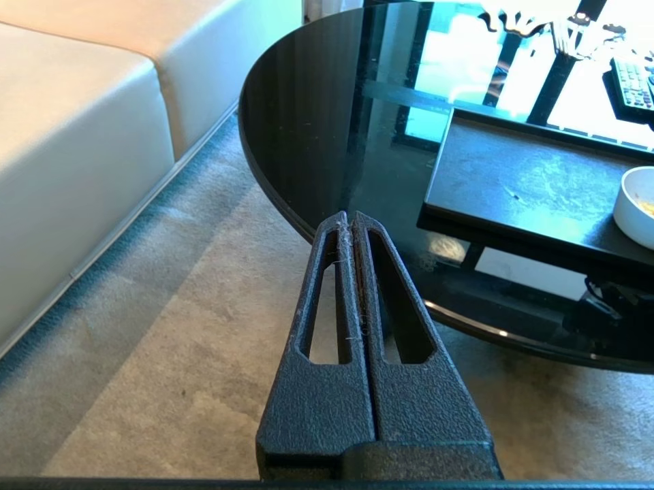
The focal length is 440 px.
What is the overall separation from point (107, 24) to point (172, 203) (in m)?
0.443

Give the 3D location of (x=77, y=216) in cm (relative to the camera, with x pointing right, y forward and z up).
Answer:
(-45.2, 78.8, 5.0)

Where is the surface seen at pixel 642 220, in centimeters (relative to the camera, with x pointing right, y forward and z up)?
(35.2, 50.9, 2.7)

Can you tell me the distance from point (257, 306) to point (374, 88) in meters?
0.511

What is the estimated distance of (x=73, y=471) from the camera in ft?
2.361

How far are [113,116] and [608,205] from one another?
0.806 meters

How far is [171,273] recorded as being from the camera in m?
1.029

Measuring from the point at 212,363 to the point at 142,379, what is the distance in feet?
0.442

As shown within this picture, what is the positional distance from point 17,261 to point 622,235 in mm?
853

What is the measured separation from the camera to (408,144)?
0.658m

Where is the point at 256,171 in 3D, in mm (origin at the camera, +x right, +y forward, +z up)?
(-95, 593, 97)

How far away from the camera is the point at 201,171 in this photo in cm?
129.4

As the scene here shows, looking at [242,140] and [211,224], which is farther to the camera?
[211,224]

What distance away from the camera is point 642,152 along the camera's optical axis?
0.660 meters

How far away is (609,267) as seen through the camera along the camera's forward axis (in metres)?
0.511

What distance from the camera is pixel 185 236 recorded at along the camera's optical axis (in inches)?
43.94

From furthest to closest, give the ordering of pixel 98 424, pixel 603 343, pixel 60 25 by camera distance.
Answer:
pixel 60 25
pixel 98 424
pixel 603 343

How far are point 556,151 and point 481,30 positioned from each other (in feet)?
1.546

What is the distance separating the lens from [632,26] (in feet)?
3.444

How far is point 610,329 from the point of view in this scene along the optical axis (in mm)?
449

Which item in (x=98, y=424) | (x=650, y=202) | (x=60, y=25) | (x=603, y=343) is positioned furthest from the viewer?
(x=60, y=25)

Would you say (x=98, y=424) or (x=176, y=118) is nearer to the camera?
(x=98, y=424)

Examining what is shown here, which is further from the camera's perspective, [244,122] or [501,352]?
[501,352]
